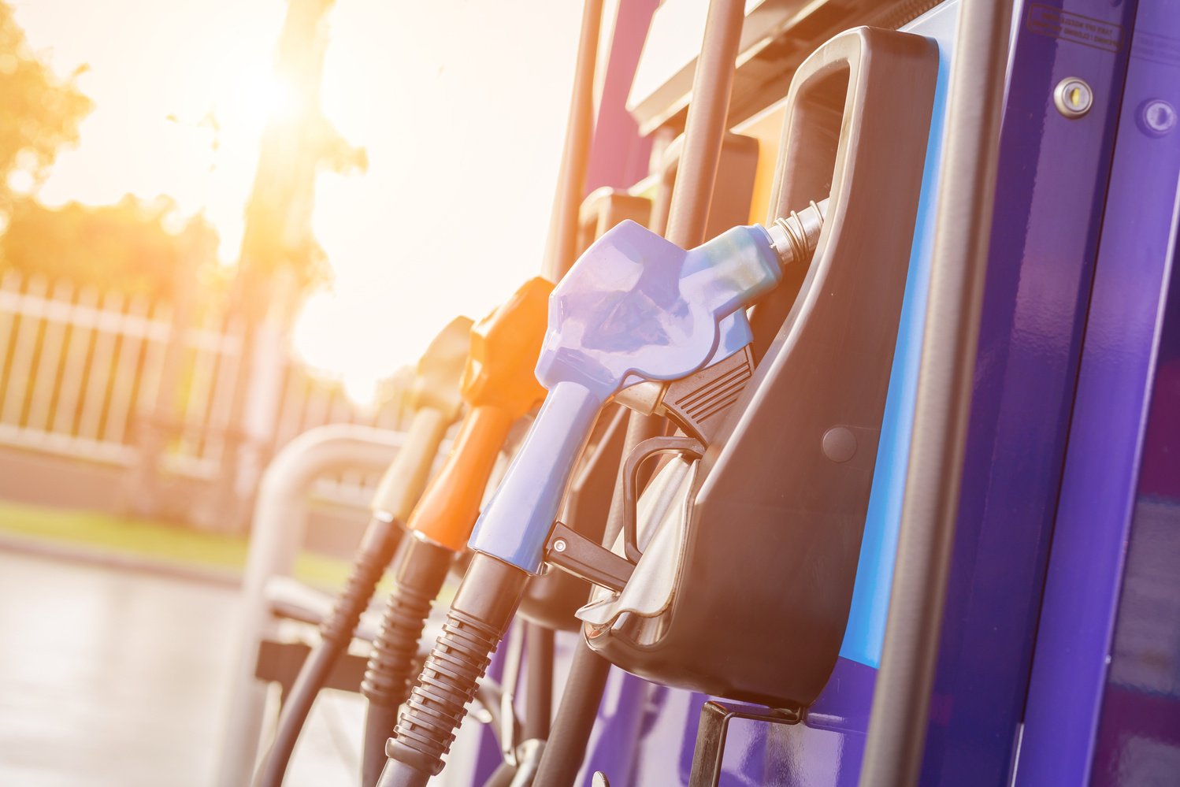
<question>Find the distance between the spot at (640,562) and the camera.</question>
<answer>Around 1072 millimeters.</answer>
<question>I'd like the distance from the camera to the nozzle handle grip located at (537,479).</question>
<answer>I'd say 1063 millimeters.</answer>
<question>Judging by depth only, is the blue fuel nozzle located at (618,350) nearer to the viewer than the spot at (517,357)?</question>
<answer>Yes.</answer>
